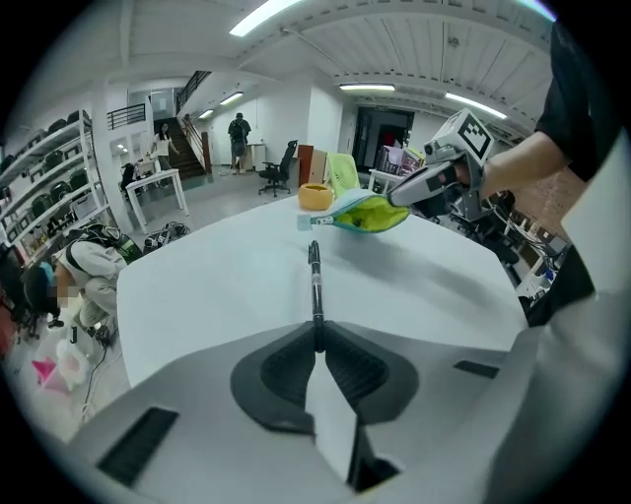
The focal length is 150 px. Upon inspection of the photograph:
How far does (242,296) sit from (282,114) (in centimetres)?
422.6

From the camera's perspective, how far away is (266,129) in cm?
312.3

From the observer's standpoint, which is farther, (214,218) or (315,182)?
(315,182)

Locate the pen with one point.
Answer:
(315,281)

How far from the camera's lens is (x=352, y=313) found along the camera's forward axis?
0.162 metres

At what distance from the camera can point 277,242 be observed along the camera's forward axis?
263mm

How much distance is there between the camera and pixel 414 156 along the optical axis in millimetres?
1439

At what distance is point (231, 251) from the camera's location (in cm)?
23.1

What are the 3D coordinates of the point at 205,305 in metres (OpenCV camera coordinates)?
(-0.131, 0.065, 0.147)

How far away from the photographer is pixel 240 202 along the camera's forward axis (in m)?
2.451

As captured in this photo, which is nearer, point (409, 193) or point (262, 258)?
point (409, 193)

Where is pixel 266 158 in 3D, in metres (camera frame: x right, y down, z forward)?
(-1.362, -2.524, 3.572)

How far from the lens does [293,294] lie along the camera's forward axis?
0.177 m

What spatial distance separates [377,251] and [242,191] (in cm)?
350.5

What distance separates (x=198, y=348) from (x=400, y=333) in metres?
0.212

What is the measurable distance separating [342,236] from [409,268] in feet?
0.459

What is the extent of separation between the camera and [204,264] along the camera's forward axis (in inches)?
7.83
